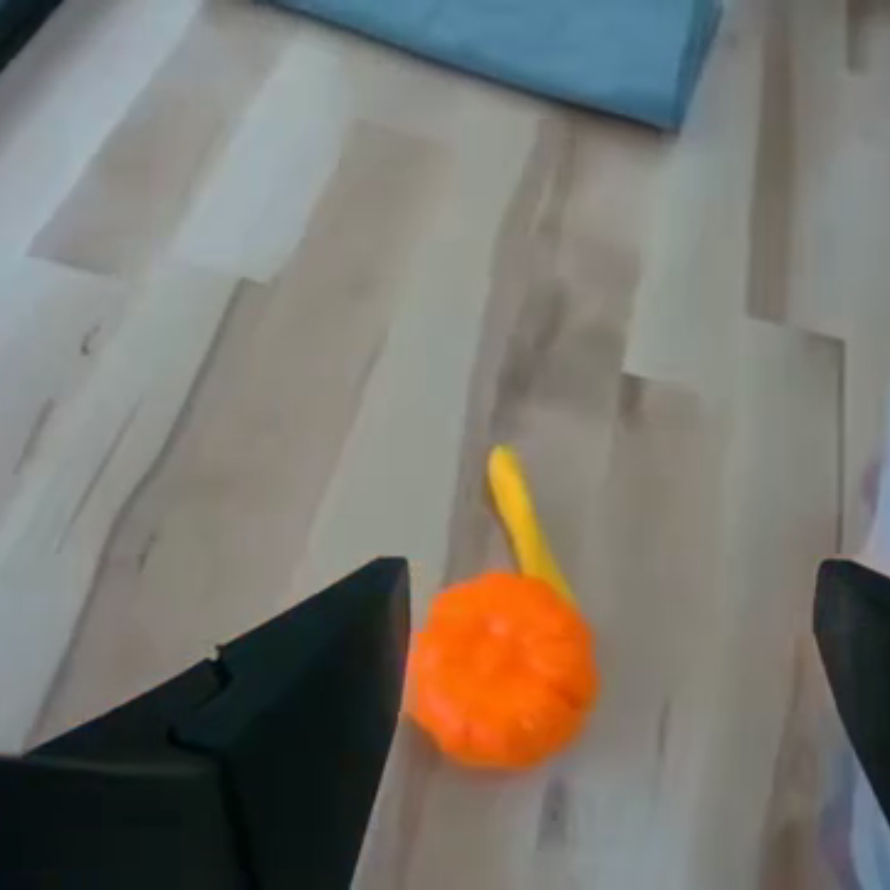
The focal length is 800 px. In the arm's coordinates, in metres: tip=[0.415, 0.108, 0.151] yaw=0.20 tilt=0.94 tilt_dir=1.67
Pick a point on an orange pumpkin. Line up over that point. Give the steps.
Orange pumpkin: pixel (500, 693)
Going straight down, the gripper lands at: (521, 776)
Error right in the image ≈ -0.008 m
Error up in the image ≈ 0.018 m
Image right, in the arm's axes = (cos(yaw), sin(yaw)) = (cos(0.20), sin(0.20)) = (0.980, 0.199)
Image up, in the arm's axes = (-sin(yaw), cos(yaw)) = (-0.199, 0.980)
Move = error right · image right + error up · image up = -0.008 · (0.980, 0.199) + 0.018 · (-0.199, 0.980) = (-0.011, 0.016) m
Target = tip + move = (0.415, 0.108) + (-0.011, 0.016) = (0.404, 0.124) m
Length of the move = √((-0.011)² + 0.016²) = 0.019 m
Lined up already (within 0.02 m)? 0.019 < 0.02, so yes
